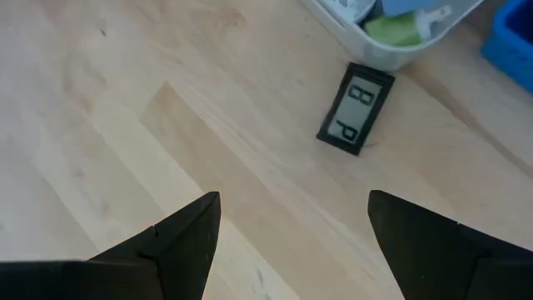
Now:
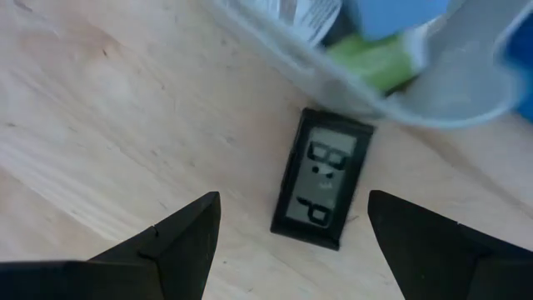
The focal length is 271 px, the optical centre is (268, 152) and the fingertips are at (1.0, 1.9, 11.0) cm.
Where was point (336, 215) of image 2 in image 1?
[360, 135]
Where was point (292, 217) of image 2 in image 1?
[332, 132]
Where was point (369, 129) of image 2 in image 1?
[391, 80]
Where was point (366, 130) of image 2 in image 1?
[389, 81]
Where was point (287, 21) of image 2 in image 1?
[344, 5]
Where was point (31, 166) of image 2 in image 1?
[184, 86]
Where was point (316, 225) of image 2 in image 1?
[347, 140]
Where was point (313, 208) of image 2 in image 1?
[346, 128]
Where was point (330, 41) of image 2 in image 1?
[368, 19]
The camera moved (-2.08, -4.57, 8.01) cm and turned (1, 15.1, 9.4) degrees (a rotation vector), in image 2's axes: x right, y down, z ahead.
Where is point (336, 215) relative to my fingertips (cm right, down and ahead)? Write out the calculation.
Match in image 1: (360, 135)
Lens distortion: small
With the camera's turn undone = (360, 135) rotated by (-1, -15.1, -9.4) degrees = (282, 132)
Shift in y = 132 - 215 = -83 px
Pixels from centre = 132 - 152 = -20 px
Depth = (focal length * move down - pixels from centre * move ahead) / shift = (271 * (-4.57) - (-20) * 8.01) / (-83) = (-1238.47 - (-160.2)) / (-83) = -1078.27 / (-83) = 13.0 cm
Right of the camera = (x - centre x) * depth / focal length = (336 - 268) * 13.0 / 271 = 3.3 cm
Down from the camera = (y - centre y) * depth / focal length = (215 - 152) * 13.0 / 271 = 3.0 cm
Offset = (right, down, depth) - fingertips = (3.3, 3.0, 13.0) - (1.0, 1.9, 11.0) = (2.3, 1.1, 2.0) cm
Is that point where the fingertips would close? no
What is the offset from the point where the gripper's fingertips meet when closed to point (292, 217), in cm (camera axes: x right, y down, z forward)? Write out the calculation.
Match in image 1: (332, 132)
Lens distortion: small
With the camera's turn undone = (332, 132) rotated by (-1, -15.1, -9.4) degrees = (256, 133)
Shift in y = 133 - 217 = -84 px
Pixels from centre = 133 - 152 = -19 px
Depth = (focal length * move down - pixels from centre * move ahead) / shift = (271 * (-4.57) - (-19) * 8.01) / (-84) = (-1238.47 - (-152.19)) / (-84) = -1086.28 / (-84) = 12.9 cm
Right of the camera = (x - centre x) * depth / focal length = (292 - 268) * 12.9 / 271 = 1.1 cm
Down from the camera = (y - centre y) * depth / focal length = (217 - 152) * 12.9 / 271 = 3.1 cm
Offset = (right, down, depth) - fingertips = (1.1, 3.1, 12.9) - (1.0, 1.9, 11.0) = (0.1, 1.2, 1.9) cm
Is that point where the fingertips would close? no
